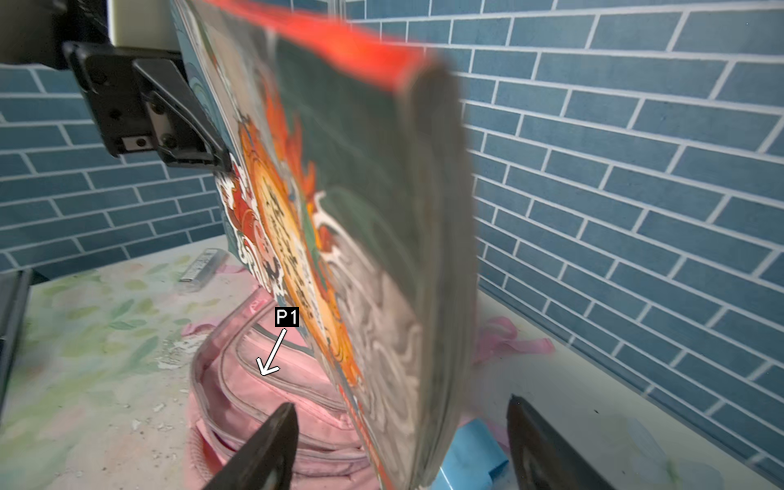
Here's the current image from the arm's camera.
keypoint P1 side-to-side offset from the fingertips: left: 6.5 in
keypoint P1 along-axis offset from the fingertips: 7.2 in
